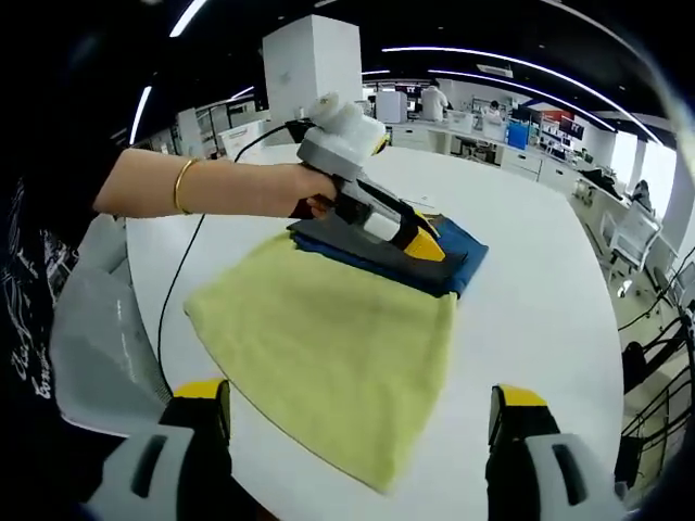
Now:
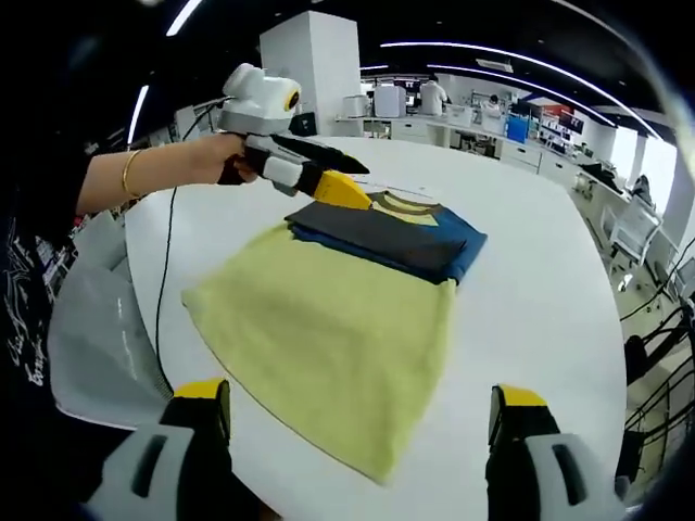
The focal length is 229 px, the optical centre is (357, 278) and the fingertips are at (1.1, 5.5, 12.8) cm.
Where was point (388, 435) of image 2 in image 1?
[389, 446]
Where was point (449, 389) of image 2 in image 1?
[449, 400]
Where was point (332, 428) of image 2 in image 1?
[333, 437]
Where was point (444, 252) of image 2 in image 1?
[446, 264]
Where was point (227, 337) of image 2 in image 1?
[228, 344]
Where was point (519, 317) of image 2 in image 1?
[519, 328]
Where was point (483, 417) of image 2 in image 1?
[484, 419]
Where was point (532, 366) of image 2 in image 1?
[531, 375]
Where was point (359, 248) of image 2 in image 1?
[361, 259]
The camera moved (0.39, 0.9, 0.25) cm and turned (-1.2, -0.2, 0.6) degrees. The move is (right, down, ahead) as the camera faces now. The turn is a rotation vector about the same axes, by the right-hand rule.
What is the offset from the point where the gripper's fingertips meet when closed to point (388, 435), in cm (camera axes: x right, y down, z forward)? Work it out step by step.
Same point in image 1: (389, 446)
Lens distortion: too large to triangulate
Estimated depth ≈ 15.8 cm
Right of the camera ≈ 2.6 cm
Down from the camera ≈ 13.2 cm
From the fingertips = (right, down, depth) − fingertips = (2.6, 13.2, 15.8) − (1.1, 5.5, 12.8) = (1.5, 7.7, 3.0) cm
If I closed now, would that point be between the fingertips? no
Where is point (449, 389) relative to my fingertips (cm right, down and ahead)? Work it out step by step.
Same point in image 1: (449, 400)
Lens distortion: too large to triangulate
Estimated depth ≈ 18.4 cm
Right of the camera ≈ 8.6 cm
Down from the camera ≈ 10.3 cm
From the fingertips = (right, down, depth) − fingertips = (8.6, 10.3, 18.4) − (1.1, 5.5, 12.8) = (7.5, 4.8, 5.6) cm
If I closed now, would that point be between the fingertips? no
